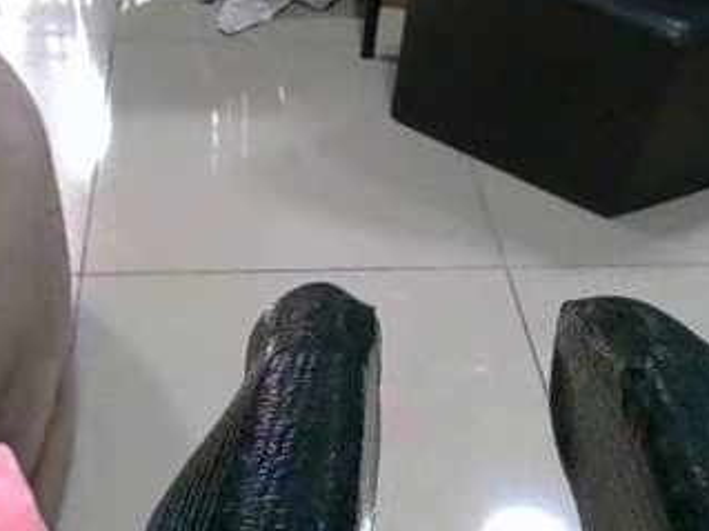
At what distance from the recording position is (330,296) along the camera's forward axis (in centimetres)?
9.5

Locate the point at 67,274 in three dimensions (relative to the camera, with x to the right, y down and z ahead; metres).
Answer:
(-0.246, 0.007, 0.795)

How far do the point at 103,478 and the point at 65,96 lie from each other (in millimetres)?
625

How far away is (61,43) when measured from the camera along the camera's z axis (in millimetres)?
1379

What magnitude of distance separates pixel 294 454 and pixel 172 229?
1.079 m

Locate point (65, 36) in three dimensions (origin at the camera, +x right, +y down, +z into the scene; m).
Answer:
(-0.436, -0.347, 1.390)

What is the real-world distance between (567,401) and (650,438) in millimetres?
28

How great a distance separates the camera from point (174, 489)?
0.246ft

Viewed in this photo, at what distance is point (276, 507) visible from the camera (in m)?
0.061

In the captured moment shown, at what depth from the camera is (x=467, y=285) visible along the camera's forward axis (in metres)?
1.106

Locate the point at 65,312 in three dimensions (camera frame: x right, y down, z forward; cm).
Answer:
(-24.3, 3.9, 77.7)

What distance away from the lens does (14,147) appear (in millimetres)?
714

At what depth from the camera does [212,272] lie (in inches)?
42.31

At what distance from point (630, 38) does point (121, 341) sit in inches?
26.56

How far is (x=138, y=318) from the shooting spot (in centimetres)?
101.3

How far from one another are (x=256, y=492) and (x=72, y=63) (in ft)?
4.534

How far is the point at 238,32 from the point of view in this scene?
1.452 meters
